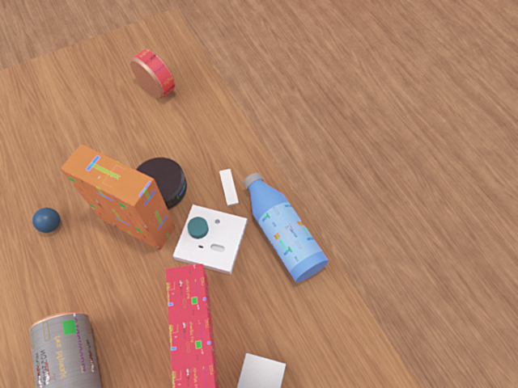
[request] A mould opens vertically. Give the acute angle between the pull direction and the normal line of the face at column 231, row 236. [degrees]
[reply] 0
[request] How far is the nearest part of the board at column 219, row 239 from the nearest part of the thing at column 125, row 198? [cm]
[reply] 2
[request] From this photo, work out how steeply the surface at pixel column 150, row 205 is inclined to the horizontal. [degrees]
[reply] 90
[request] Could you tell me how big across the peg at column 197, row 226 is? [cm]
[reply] 3
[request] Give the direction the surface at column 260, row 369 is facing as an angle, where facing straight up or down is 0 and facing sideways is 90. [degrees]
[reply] 0
